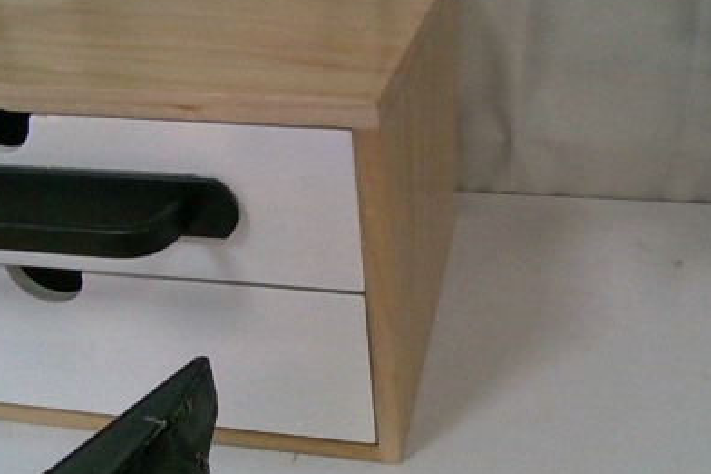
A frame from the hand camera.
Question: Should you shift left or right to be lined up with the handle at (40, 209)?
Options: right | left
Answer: left

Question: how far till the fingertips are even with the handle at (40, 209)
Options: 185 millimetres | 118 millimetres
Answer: 185 millimetres

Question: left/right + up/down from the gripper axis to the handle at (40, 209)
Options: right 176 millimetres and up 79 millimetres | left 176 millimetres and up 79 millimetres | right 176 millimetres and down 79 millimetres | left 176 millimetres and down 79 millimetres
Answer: left 176 millimetres and down 79 millimetres

